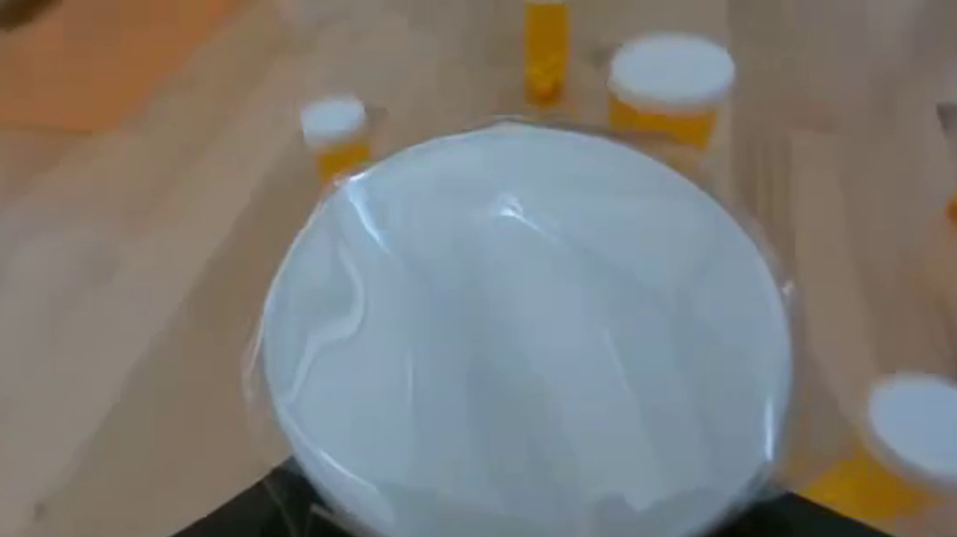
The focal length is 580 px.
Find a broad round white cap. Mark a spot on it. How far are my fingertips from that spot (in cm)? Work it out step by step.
Where the fingertips would meet: pixel (494, 431), depth ≈ 11.0 cm
Broad round white cap: pixel (334, 117), depth ≈ 22.9 cm
Ahead = object depth - fingertip depth = 22.9 - 11.0 = 11.9 cm
Right of the fingertips ≈ -5.2 cm
Down from the fingertips ≈ -10.3 cm
Straight-line distance = √(ahead² + right² + down²) = √(11.9² + (-5.2)² + (-10.3)²) = 16.6 cm
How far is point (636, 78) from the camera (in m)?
0.216
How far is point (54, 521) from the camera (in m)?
0.206
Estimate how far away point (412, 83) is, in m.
0.351
